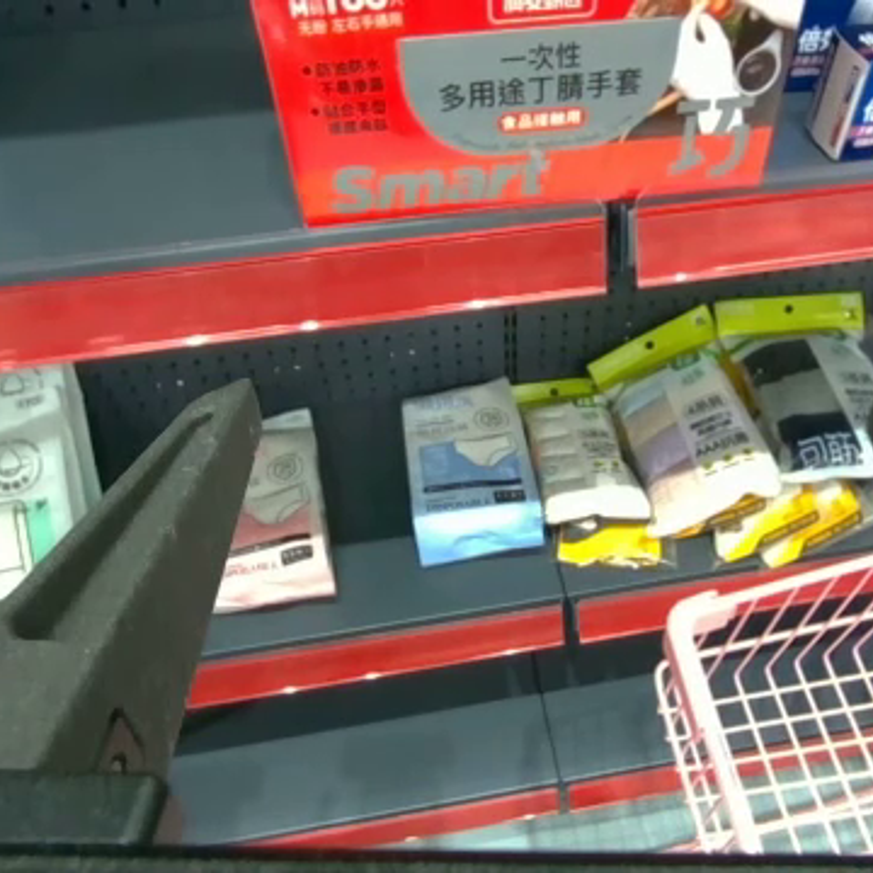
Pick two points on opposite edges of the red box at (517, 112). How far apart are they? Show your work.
Physical size: about 22.4 cm
Opposite edges: (280, 112), (774, 112)
Size in the image = 774 - 280 = 494 px
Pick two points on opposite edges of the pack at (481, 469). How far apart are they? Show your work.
Physical size: about 11.4 cm
Opposite edges: (410, 483), (529, 461)
Size in the image = sqrt((529 - 410)^2 + (483 - 461)^2) = 121 px
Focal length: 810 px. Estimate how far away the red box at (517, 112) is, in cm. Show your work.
Depth = focal length * physical size / size in the image = 810 * 22.4 / 494 = 36.7 cm
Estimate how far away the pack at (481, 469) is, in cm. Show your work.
Depth = focal length * physical size / size in the image = 810 * 11.4 / 121 = 76.3 cm
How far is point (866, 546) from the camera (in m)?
0.730
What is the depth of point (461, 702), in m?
1.056
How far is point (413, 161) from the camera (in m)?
0.365
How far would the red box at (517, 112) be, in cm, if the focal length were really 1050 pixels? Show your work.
Depth = focal length * physical size / size in the image = 1050 * 22.4 / 494 = 47.6 cm
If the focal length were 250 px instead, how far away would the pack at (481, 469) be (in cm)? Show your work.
Depth = focal length * physical size / size in the image = 250 * 11.4 / 121 = 23.6 cm
